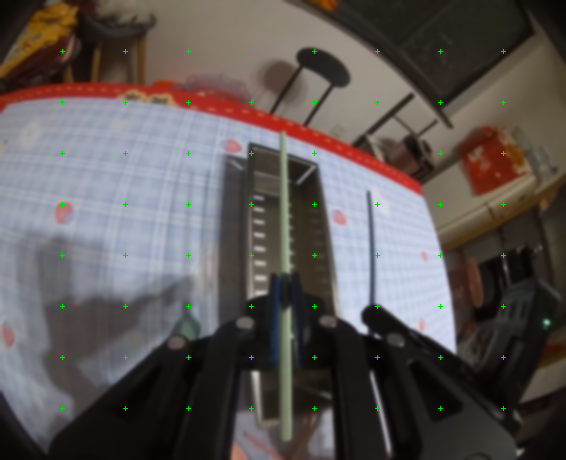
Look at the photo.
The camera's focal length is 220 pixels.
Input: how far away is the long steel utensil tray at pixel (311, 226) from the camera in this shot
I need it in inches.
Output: 10.3in
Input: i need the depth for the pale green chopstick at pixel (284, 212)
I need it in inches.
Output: 5.8in
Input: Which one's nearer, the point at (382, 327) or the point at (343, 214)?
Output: the point at (382, 327)
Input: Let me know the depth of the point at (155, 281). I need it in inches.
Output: 6.7in
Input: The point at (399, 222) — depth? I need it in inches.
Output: 16.2in
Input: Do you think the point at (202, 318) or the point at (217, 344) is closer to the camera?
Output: the point at (217, 344)
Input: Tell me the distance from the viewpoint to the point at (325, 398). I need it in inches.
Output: 6.6in
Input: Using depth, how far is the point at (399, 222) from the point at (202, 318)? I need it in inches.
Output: 15.9in
